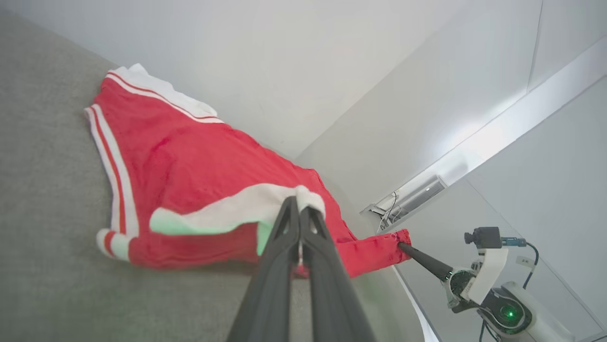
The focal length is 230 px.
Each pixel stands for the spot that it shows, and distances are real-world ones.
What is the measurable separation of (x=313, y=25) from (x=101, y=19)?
406mm

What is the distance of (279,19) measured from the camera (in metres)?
0.497

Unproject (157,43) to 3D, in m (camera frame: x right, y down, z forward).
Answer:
(-0.270, -0.223, 0.430)

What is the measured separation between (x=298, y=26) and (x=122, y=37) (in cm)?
34.5

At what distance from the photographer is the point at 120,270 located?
13.4cm

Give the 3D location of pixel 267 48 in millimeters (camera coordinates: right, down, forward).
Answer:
(-77, -262, 531)

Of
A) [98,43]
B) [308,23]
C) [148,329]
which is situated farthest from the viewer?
[308,23]

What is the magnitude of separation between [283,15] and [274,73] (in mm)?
133

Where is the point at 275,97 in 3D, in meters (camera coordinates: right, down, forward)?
(-0.071, -0.180, 0.641)

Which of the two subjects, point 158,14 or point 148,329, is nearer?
point 148,329

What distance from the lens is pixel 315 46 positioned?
0.582 meters

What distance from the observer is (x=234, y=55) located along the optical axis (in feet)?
1.673

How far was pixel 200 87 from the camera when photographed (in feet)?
1.728

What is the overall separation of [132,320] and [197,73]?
19.26 inches

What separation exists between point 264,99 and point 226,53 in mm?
160

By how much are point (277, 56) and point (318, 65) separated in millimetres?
130

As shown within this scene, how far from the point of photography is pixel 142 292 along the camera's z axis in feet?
0.442

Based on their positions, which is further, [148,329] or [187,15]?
[187,15]

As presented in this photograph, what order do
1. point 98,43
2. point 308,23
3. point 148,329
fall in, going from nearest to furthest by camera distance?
point 148,329
point 98,43
point 308,23

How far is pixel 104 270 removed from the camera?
0.128 m

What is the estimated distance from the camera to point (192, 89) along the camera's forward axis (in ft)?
1.705

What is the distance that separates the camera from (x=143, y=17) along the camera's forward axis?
1.286ft
